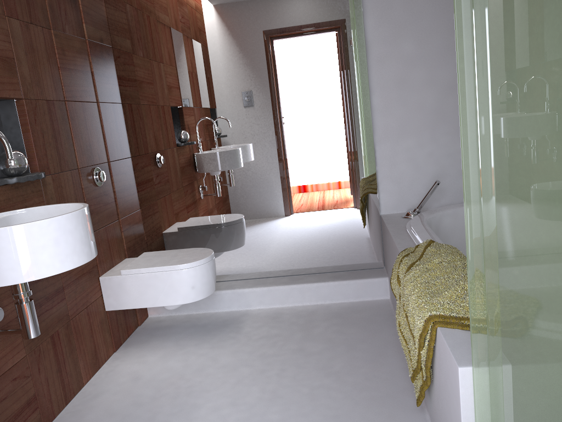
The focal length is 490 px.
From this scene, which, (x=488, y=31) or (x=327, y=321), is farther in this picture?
(x=327, y=321)

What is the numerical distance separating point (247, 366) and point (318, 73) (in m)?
1.60

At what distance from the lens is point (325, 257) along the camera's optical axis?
9.60 ft

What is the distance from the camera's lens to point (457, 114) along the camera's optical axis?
8.91 ft

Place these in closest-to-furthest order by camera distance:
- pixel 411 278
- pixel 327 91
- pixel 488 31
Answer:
pixel 488 31 < pixel 411 278 < pixel 327 91

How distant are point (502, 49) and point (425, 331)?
86 cm

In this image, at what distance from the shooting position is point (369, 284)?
277 cm

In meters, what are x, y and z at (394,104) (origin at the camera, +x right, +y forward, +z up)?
(0.64, 2.74, 0.60)

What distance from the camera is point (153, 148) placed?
2900 mm

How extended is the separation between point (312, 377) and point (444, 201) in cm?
135

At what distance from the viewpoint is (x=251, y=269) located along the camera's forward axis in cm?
299

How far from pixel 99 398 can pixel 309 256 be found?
54.5 inches

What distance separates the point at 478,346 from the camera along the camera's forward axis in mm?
1102

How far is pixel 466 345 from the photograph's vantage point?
1.24 meters

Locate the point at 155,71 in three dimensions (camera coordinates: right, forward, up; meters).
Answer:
(-0.73, 2.81, 0.80)

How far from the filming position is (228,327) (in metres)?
2.64

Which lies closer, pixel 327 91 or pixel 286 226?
pixel 327 91

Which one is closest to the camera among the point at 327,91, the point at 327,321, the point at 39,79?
the point at 39,79

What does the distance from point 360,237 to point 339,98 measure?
2.66 ft

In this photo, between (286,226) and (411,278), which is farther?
(286,226)

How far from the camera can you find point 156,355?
2.42 meters

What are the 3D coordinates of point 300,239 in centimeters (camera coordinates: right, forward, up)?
(12, 292, -17)

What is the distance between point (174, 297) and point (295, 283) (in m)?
0.75
